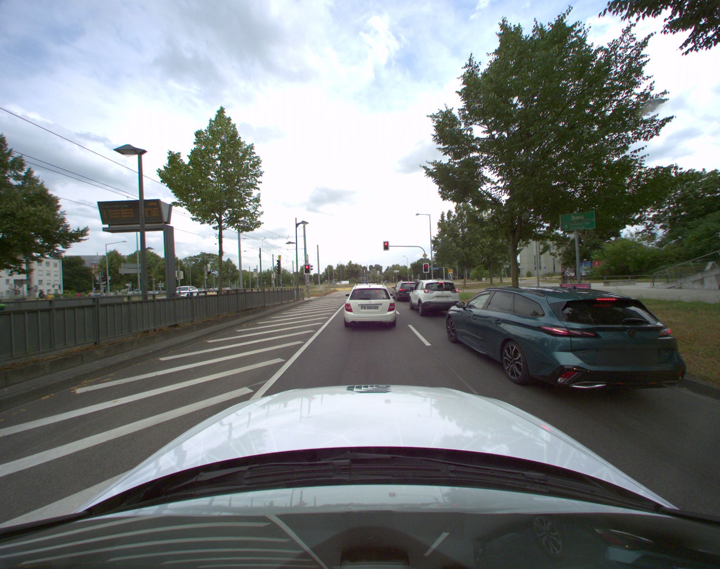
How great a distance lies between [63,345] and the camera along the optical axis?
15.2 feet

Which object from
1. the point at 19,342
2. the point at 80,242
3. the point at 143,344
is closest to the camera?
the point at 19,342

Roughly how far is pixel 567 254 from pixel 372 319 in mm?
63608

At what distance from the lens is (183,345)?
21.8 feet

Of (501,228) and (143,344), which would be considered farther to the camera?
(501,228)

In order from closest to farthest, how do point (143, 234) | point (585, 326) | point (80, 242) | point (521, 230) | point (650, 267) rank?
point (585, 326)
point (143, 234)
point (521, 230)
point (80, 242)
point (650, 267)

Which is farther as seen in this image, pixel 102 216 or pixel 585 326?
pixel 102 216

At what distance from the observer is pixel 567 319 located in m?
3.38

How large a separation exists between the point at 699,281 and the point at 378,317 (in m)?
21.4

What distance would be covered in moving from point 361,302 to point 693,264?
48.1m

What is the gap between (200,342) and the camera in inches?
281

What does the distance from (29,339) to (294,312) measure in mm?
10002

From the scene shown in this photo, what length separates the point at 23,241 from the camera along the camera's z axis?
21585mm

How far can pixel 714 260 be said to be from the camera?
110ft

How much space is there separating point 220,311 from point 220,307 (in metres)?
0.17

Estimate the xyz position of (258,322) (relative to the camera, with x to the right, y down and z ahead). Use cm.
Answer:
(-418, 154, 1058)

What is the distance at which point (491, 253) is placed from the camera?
41297 mm

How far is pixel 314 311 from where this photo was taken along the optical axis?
14069 mm

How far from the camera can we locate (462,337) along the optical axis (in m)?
6.12

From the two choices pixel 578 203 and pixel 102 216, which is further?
pixel 578 203

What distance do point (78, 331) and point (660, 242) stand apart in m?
61.8

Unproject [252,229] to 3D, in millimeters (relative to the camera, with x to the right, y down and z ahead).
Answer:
(-4769, -2241, 11391)

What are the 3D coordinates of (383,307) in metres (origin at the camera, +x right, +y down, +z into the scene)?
(0.58, 0.77, 8.46)
